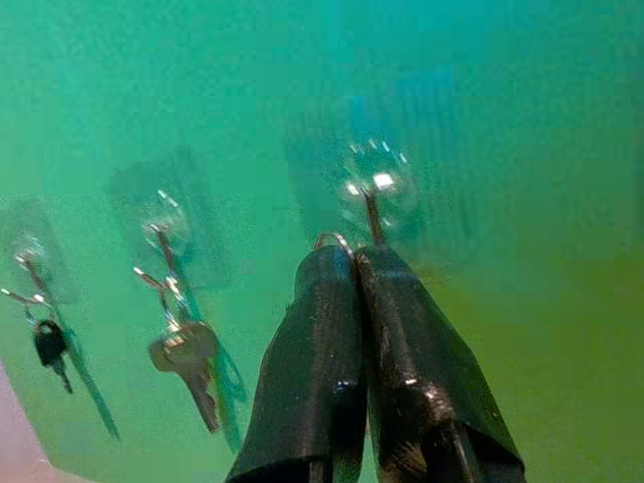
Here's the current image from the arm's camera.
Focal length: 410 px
I'd like the distance from the camera to the spot at pixel 304,236.
A) 13.7 cm B) 7.3 cm
A) 13.7 cm
hey which is further back, the spot at pixel 342,261 or the spot at pixel 415,468
A) the spot at pixel 342,261 B) the spot at pixel 415,468
A) the spot at pixel 342,261
In terms of depth, which comes first from the camera: the spot at pixel 120,272 or the spot at pixel 174,184?
A) the spot at pixel 120,272 B) the spot at pixel 174,184
B) the spot at pixel 174,184
Tell me how far into the scene the spot at pixel 299,229 sits, measured from the camera.
A) 6.4 cm B) 3.0 cm C) 13.7 cm
C) 13.7 cm
Please report the distance between the lens and the spot at pixel 171,203.
A) 11.3 cm B) 22.2 cm C) 15.8 cm D) 8.0 cm
C) 15.8 cm
How much distance lies between the spot at pixel 174,184 and the spot at pixel 299,229, point to point?
A) 5.4 cm B) 2.6 cm
A) 5.4 cm
The spot at pixel 415,468 is how far from the spot at pixel 342,261?
A) 3.0 cm B) 8.5 cm C) 6.0 cm D) 4.3 cm
D) 4.3 cm
